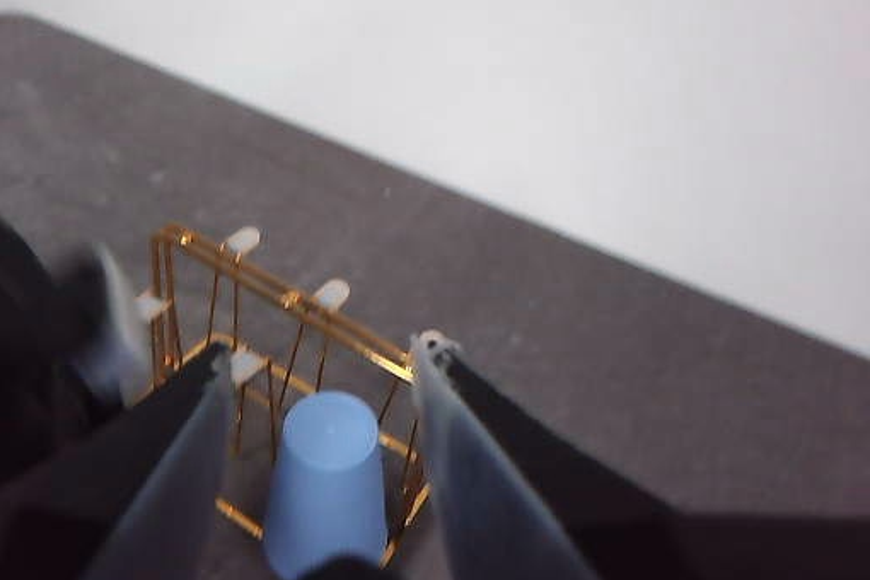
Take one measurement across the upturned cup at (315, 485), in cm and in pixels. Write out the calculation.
Actual size ≈ 7.0 cm
Opposite edges: (270, 488), (384, 481)
Apparent size = √((384 − 270)² + (488 − 481)²) = 114 px
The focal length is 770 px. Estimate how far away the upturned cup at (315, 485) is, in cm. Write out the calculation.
Distance from the camera = focal length × actual size ÷ apparent size = 770 × 7.0 ÷ 114 = 47.3 cm
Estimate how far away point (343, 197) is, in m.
0.857
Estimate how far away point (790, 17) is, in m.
0.647
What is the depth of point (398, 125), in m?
0.888
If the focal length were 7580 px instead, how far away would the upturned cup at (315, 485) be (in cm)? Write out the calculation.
Distance from the camera = focal length × actual size ÷ apparent size = 7580 × 7.0 ÷ 114 = 465.4 cm
